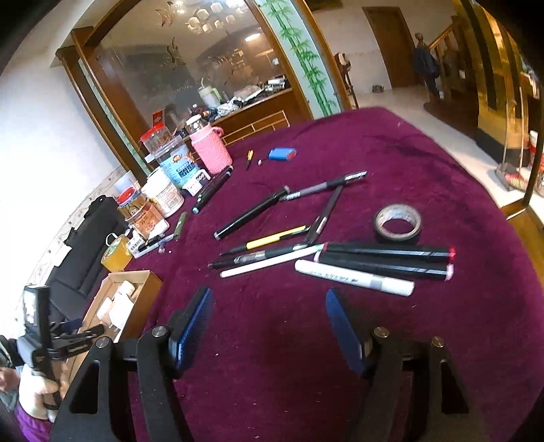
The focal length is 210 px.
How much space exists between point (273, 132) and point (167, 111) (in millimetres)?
1176

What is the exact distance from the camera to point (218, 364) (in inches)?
7.38

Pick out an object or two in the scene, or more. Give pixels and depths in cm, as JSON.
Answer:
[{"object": "blue lighter", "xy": [282, 153], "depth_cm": 47.0}, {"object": "small tape roll", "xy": [397, 222], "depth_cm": 21.9}, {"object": "white marker", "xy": [353, 277], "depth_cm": 18.9}]

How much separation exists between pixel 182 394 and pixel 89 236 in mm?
1463

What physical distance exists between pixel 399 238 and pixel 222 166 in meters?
0.522

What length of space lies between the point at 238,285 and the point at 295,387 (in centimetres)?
14.9

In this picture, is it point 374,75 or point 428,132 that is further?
point 374,75

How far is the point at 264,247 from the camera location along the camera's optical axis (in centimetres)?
28.9

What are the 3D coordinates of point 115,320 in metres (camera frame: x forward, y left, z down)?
(0.267, 0.265, 0.149)

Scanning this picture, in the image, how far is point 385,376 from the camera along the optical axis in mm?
48

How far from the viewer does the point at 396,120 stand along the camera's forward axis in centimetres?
40.4

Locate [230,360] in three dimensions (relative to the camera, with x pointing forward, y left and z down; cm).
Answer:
(18.7, 4.0, 13.2)

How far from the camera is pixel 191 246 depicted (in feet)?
1.226

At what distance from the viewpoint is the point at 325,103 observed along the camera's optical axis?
3.761 feet

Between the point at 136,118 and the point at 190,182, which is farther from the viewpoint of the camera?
the point at 136,118

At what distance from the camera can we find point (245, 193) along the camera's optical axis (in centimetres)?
43.2

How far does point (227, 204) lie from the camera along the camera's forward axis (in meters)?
0.433
